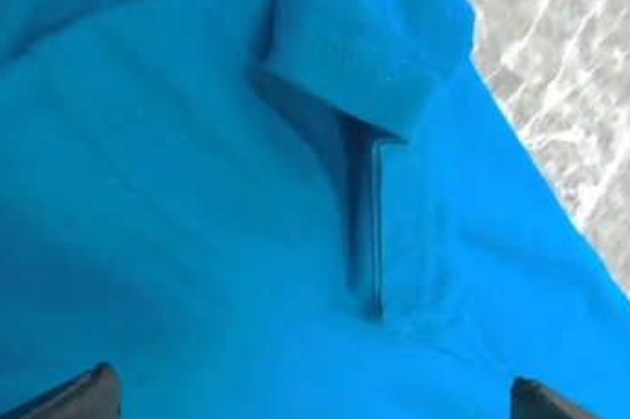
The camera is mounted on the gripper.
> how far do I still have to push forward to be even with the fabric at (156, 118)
9.4 cm
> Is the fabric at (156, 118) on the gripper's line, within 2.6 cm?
no
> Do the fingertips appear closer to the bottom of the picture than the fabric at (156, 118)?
yes
